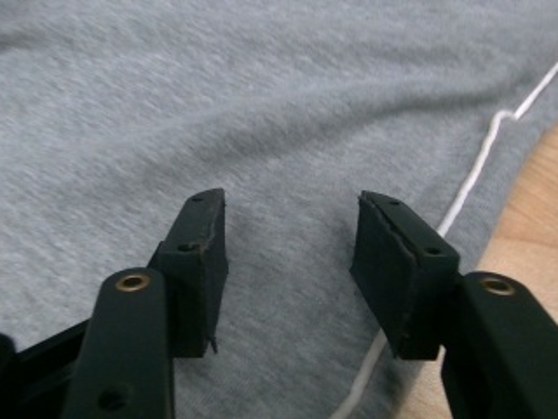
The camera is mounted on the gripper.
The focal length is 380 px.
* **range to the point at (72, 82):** 13.0 cm.
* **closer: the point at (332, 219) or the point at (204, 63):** The point at (332, 219).
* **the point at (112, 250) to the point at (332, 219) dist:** 5.9 cm.
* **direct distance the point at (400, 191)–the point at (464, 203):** 1.8 cm.
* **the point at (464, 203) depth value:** 10.9 cm.
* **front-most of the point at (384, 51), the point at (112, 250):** The point at (112, 250).
